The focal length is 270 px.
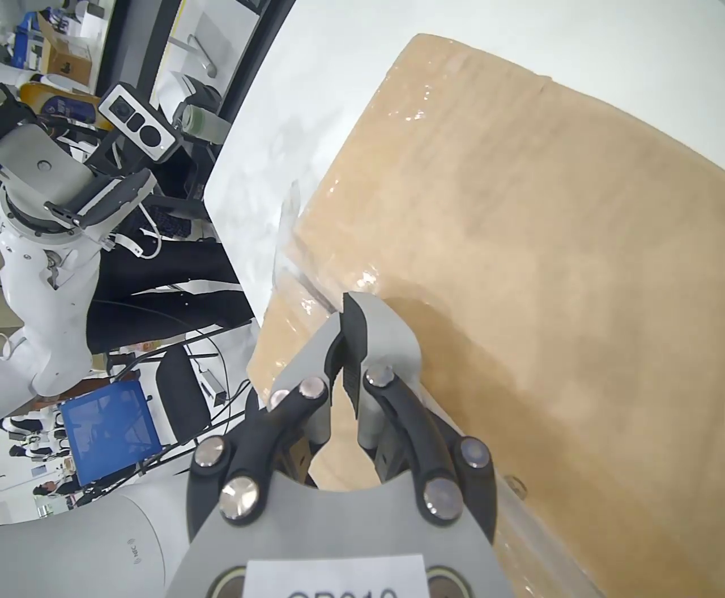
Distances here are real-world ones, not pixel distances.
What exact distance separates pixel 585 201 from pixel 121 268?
0.903 metres

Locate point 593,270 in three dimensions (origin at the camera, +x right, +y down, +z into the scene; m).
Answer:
(0.078, -0.010, 0.084)

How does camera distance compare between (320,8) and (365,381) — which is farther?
(320,8)

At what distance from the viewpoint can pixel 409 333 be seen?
0.093 metres

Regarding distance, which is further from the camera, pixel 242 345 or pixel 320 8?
pixel 242 345

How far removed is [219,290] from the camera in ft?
3.850

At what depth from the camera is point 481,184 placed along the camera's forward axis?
0.343 ft

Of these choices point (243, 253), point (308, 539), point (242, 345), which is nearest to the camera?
point (308, 539)

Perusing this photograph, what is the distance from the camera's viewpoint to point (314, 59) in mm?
349

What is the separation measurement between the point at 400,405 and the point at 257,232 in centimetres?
43.7

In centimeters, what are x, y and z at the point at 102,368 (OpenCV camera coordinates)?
(-106.7, 28.7, 110.7)

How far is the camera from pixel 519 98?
9.4 cm

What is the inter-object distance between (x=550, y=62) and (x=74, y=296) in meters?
0.573

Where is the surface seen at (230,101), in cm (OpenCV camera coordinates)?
(-38.4, -61.7, 80.0)

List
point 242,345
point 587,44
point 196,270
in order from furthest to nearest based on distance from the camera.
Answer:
point 242,345 > point 196,270 > point 587,44

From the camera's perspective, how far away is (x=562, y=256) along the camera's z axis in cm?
9.0

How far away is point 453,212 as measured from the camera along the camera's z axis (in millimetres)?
112

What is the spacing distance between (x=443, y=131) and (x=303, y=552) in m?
0.142

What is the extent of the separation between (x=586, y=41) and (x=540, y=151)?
219mm

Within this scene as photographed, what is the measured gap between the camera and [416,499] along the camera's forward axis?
57 millimetres

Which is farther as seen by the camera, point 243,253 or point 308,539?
point 243,253

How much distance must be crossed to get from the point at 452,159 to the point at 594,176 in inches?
1.99

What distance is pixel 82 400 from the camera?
3.591 feet
